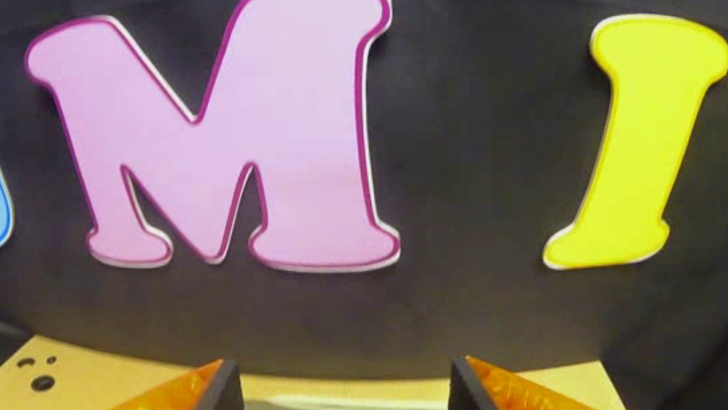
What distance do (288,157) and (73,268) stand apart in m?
0.37

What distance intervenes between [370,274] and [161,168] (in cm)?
24.1

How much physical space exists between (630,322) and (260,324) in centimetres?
49.7

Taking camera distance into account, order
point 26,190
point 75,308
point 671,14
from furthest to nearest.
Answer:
1. point 75,308
2. point 26,190
3. point 671,14

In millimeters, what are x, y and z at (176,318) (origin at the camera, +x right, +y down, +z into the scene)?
(-249, 176, 519)

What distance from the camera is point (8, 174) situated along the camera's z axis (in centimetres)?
37.6

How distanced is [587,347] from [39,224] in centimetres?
76.5

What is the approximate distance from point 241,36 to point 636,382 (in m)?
0.81

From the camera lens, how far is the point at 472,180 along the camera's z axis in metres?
0.37

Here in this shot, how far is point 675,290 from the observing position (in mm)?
442

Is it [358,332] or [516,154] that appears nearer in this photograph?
[516,154]

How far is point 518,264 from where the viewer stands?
426 mm

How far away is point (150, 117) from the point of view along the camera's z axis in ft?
1.12

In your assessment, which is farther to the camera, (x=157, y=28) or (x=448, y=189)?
(x=448, y=189)

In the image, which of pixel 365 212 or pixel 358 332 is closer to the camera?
pixel 365 212

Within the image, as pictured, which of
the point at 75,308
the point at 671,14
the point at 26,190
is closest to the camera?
the point at 671,14

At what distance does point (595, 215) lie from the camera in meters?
0.38

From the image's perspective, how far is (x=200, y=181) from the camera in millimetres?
377

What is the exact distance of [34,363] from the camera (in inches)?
24.59

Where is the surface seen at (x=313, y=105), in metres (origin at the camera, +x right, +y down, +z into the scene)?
(-0.041, -0.091, 0.335)

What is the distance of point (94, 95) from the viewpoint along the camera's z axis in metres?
0.33

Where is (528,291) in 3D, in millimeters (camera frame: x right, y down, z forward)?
(186, 111, 449)

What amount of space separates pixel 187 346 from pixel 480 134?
0.53 meters
